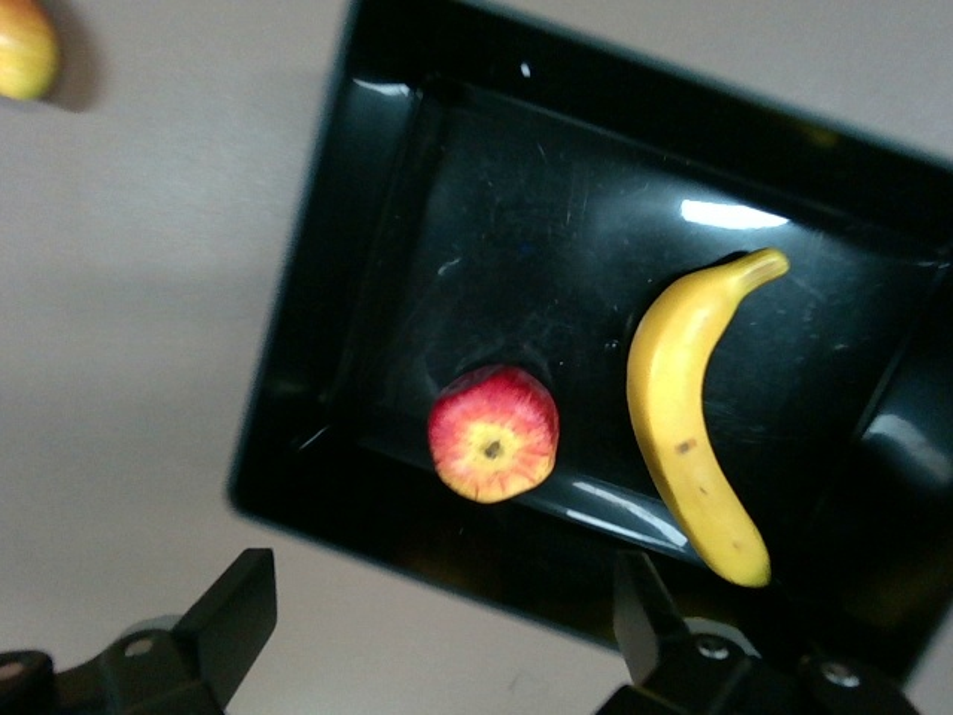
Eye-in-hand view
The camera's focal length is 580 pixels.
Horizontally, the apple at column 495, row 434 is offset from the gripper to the right.
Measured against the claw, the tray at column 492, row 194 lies right.
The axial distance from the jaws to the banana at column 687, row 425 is 5.5 in.
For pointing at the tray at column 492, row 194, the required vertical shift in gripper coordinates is up.
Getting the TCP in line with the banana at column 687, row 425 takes 4.6 in right and 0.7 in up.
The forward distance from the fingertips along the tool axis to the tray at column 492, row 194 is 6.9 in.
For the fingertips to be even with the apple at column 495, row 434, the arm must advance 4.9 in.
